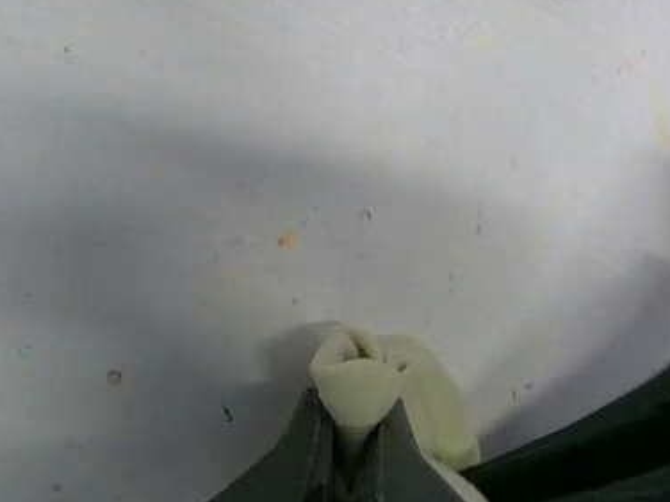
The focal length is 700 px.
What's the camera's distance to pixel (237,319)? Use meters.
0.146 meters
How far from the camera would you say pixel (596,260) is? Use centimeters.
21.2 centimeters
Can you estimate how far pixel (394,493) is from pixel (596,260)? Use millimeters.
149 millimeters
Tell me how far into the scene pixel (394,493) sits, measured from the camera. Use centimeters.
8.7 centimeters
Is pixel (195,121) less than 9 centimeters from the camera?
no
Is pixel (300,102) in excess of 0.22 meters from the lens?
no
